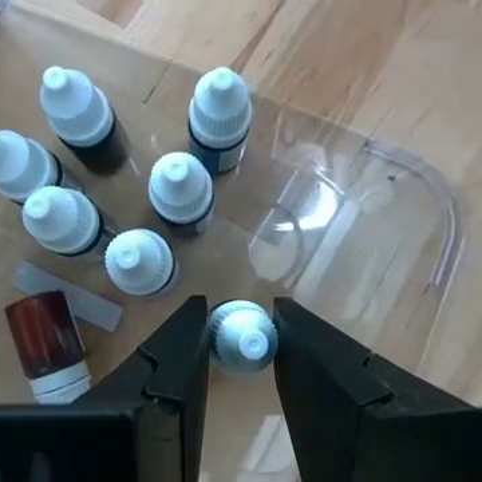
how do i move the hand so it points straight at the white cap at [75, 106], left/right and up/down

0.05 m left; 0.05 m up.

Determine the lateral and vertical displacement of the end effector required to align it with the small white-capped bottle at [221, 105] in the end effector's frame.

0.01 m left; 0.05 m up.

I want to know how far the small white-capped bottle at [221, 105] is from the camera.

About 0.11 m.

